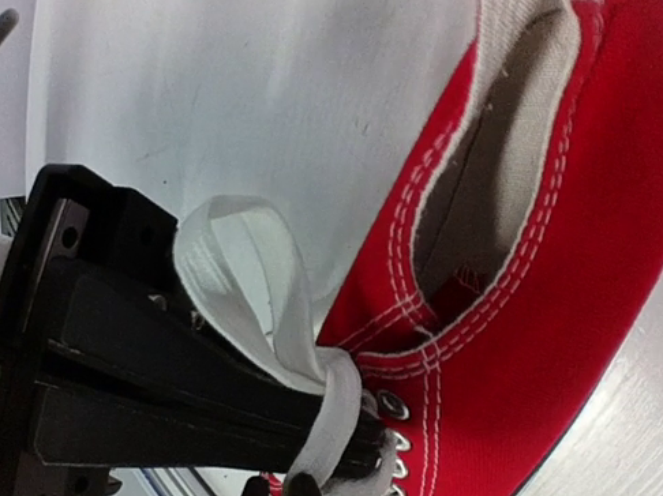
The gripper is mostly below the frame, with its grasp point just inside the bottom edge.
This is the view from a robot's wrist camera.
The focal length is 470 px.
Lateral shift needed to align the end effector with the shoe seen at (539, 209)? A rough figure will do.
right 5 cm
